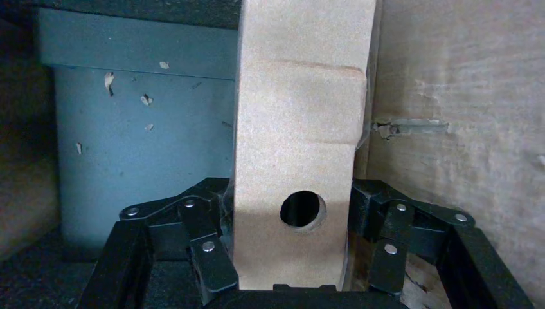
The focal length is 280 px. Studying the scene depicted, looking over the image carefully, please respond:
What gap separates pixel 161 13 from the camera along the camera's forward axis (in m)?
0.209

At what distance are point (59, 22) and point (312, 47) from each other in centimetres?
21.4

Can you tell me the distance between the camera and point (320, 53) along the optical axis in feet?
0.370

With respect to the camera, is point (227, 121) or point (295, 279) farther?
point (227, 121)

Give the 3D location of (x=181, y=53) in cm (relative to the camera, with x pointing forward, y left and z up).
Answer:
(23.3, 7.7, 8.6)

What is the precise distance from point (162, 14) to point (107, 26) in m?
0.048

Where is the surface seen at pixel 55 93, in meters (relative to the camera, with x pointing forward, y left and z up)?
(0.237, 0.187, 0.055)

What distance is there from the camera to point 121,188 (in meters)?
0.260

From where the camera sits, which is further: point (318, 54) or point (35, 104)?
point (35, 104)

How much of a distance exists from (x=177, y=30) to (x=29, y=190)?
0.182 meters

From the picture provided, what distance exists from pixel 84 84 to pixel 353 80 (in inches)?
9.15

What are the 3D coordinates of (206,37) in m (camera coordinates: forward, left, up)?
(0.232, 0.056, 0.099)

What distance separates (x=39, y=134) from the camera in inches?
9.15

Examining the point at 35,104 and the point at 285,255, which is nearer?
the point at 285,255

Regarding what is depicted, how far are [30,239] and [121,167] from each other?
0.323ft

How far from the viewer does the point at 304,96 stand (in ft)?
0.372

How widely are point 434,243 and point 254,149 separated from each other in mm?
78

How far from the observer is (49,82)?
0.233 meters

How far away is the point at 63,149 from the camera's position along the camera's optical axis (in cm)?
24.7

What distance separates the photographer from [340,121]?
0.384 feet

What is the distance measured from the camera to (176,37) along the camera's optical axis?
228 mm
